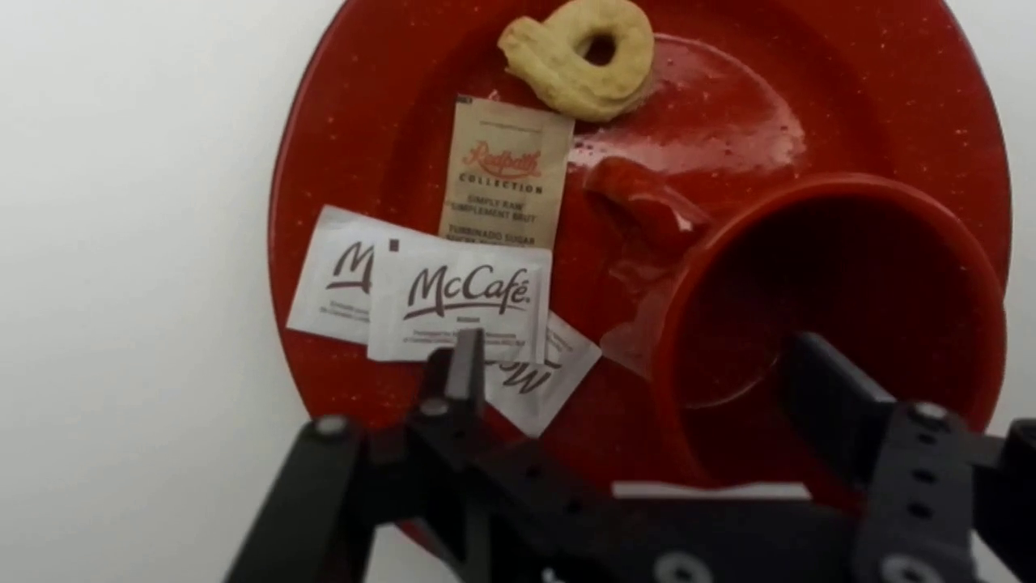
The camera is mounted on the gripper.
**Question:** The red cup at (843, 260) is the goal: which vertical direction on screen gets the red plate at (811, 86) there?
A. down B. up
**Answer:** A. down

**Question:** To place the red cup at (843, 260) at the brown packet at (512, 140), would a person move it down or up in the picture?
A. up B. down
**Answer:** A. up

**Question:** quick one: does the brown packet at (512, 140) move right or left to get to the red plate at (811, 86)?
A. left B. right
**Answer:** B. right

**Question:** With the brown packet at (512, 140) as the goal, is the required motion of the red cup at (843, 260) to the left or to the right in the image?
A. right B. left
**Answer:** B. left

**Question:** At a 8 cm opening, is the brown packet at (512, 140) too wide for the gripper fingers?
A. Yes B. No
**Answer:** B. No

